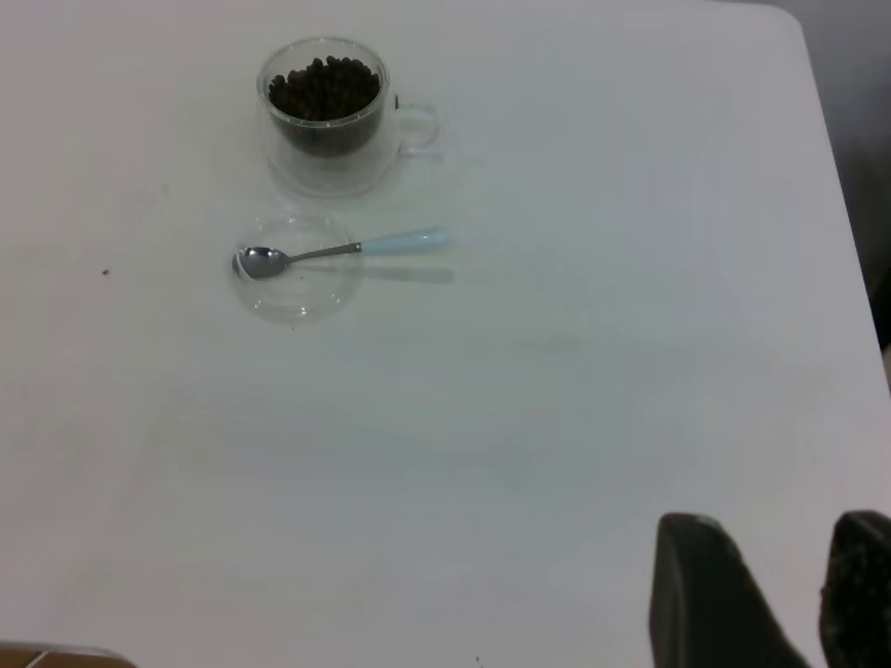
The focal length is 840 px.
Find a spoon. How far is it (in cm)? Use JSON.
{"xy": [261, 263], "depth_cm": 58.0}
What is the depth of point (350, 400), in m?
0.530
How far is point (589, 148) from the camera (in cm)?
64.4
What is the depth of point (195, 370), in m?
0.539
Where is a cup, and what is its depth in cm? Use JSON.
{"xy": [326, 159], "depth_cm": 60.2}
